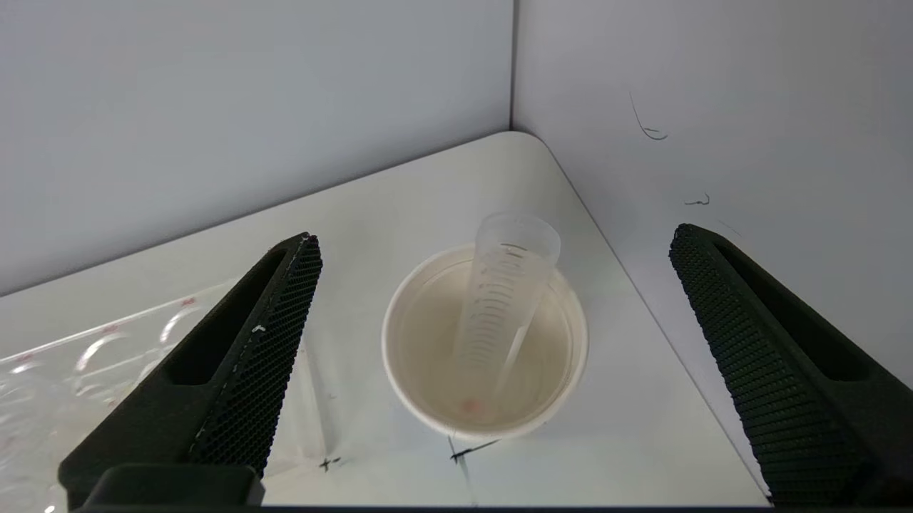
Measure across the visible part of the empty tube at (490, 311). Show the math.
Real size ≈ 2.7 cm
Edge pixels: (463, 304), (529, 323)
Size in pixels = √((529 − 463)² + (323 − 304)²) = 69 px
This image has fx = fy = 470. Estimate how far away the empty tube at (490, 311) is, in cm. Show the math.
Distance from the camera = focal length × real size / size in pixels = 470 × 2.7 / 69 = 18.4 cm
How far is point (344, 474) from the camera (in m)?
0.240
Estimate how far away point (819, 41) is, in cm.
12.1
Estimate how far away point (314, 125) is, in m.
0.299
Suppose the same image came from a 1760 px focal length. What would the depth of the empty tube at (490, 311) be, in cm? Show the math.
Distance from the camera = focal length × real size / size in pixels = 1760 × 2.7 / 69 = 68.9 cm
